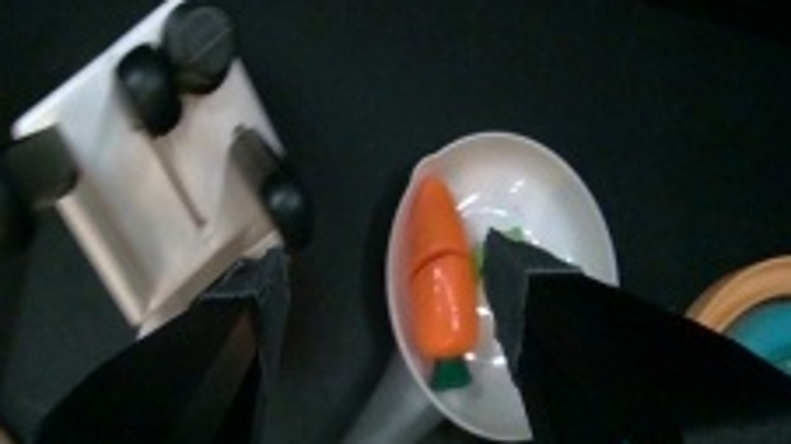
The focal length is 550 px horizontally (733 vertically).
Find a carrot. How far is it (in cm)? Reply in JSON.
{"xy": [439, 256], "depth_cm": 25.8}
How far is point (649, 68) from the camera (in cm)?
31.1
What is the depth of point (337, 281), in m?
0.28
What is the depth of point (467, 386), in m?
0.26
